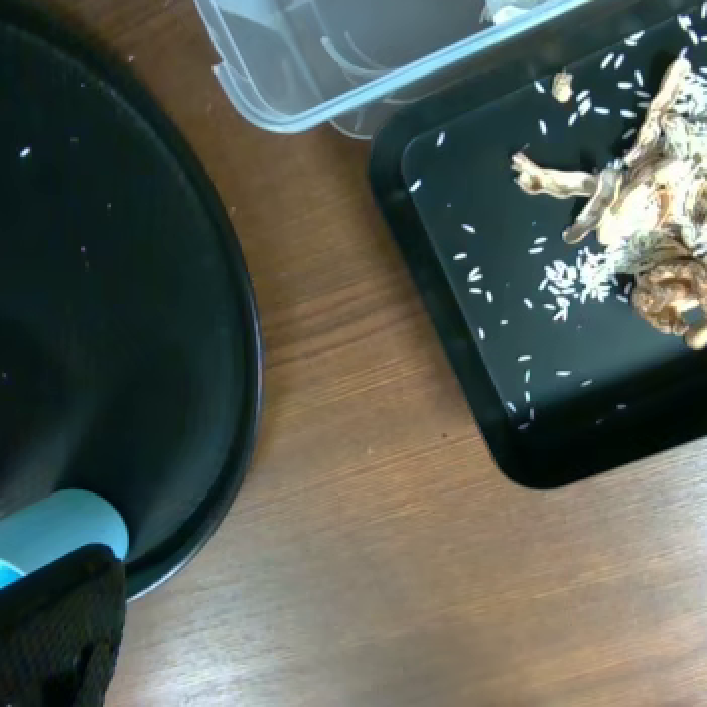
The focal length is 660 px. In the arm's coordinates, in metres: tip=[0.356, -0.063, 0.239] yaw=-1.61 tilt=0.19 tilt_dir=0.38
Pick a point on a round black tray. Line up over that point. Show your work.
Round black tray: at (13, 234)
Where the gripper would land: (470, 294)
Error right in the picture ≈ -0.241 m
Error up in the picture ≈ 0.027 m
Picture right, in the arm's axes = (cos(yaw), sin(yaw)) = (cos(-1.61), sin(-1.61)) = (-0.039, -0.999)
Picture up, in the arm's axes = (-sin(yaw), cos(yaw)) = (0.999, -0.039)
Move = error right × picture right + error up × picture up = -0.241 × (-0.039, -0.999) + 0.027 × (0.999, -0.039) = (0.036, 0.240) m
New position = tip + move = (0.356, -0.063) + (0.036, 0.240) = (0.392, 0.177) m
Distance to move = √(0.036² + 0.240²) = 0.243 m
Lined up before the move (within 0.02 m)? 0.243 ≥ 0.02, so no
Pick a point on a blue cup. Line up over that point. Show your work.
Blue cup: at (39, 534)
Where the gripper would land: (470, 294)
Error right in the picture ≈ -0.212 m
Error up in the picture ≈ -0.117 m
Picture right, in the arm's axes = (cos(yaw), sin(yaw)) = (cos(-1.61), sin(-1.61)) = (-0.039, -0.999)
Picture up, in the arm's axes = (-sin(yaw), cos(yaw)) = (0.999, -0.039)
Move = error right × picture right + error up × picture up = -0.212 × (-0.039, -0.999) + (-0.117) × (0.999, -0.039) = (-0.109, 0.216) m
New position = tip + move = (0.356, -0.063) + (-0.109, 0.216) = (0.247, 0.153) m
Distance to move = √((-0.109)² + 0.216²) = 0.242 m
Lined up before the move (within 0.02 m)? 0.242 ≥ 0.02, so no
